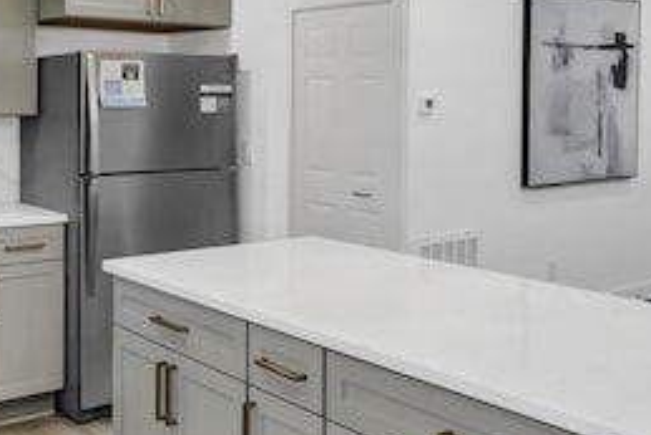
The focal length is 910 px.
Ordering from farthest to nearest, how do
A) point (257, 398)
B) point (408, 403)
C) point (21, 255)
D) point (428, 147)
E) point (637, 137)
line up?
point (637, 137) > point (428, 147) > point (21, 255) > point (257, 398) > point (408, 403)

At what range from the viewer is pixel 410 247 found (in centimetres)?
490

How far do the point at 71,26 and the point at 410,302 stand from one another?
9.44 feet

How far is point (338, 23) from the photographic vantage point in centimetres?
490

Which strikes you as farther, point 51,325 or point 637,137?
point 637,137

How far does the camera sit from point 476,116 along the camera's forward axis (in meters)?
5.32

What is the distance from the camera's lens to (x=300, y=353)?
7.11 ft

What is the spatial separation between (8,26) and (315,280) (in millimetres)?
2365

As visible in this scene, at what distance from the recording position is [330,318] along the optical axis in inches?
86.2

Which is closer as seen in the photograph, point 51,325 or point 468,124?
point 51,325

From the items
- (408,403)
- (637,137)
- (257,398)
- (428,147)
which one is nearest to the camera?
(408,403)

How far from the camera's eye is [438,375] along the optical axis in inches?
71.1

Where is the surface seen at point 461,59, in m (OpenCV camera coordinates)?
(0.76, -0.90, 5.18)

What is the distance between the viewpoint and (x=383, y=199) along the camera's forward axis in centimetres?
486

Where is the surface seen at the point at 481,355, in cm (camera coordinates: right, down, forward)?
(31, 28, 190)

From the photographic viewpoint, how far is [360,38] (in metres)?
4.85

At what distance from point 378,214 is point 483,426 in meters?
3.13

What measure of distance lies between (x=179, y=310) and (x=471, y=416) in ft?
3.52

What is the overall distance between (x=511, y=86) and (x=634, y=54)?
1.39 metres

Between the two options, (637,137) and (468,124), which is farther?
(637,137)

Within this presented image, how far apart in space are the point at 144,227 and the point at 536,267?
2.73 m

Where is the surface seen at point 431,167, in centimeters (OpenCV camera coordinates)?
(56, -28, 502)

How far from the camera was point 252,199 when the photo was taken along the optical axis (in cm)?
478
